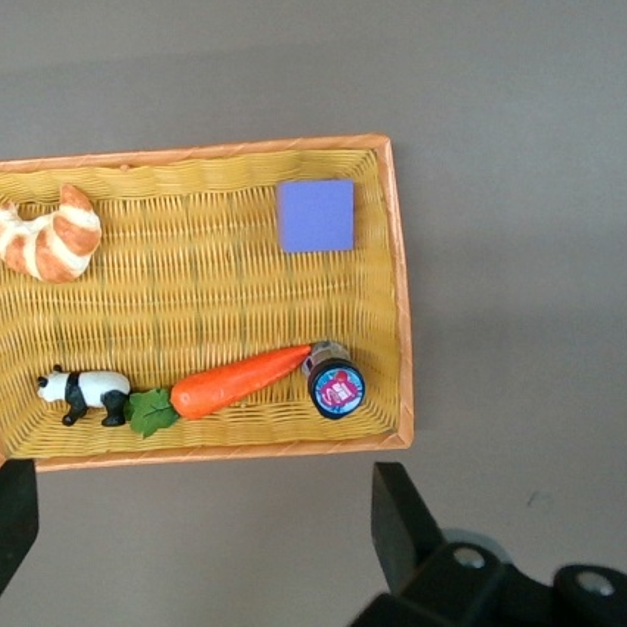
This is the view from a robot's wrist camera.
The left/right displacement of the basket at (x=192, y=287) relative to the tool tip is 3.8 cm left.
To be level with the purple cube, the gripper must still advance 33.6 cm.
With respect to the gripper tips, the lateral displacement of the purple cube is 7.4 cm right.
